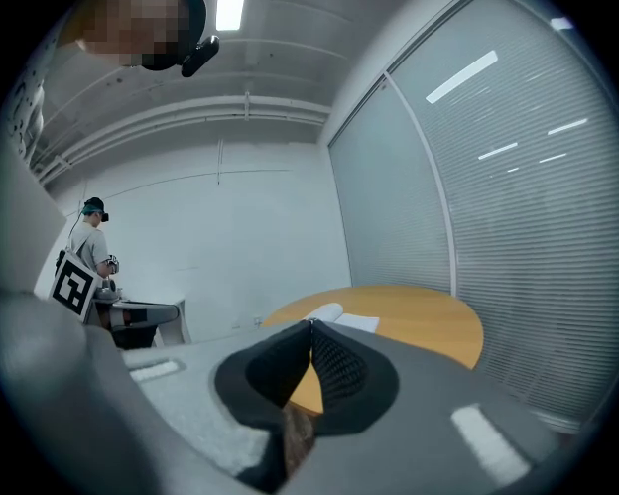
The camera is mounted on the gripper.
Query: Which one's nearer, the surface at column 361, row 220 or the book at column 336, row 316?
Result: the book at column 336, row 316
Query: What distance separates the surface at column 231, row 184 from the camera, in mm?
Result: about 1630mm
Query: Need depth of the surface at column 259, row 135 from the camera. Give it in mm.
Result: about 1805mm
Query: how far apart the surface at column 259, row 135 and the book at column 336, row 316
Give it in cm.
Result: about 240.8cm
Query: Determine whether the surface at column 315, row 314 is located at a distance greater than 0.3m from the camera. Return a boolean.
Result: true
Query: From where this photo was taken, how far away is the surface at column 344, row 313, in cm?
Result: about 67.3cm
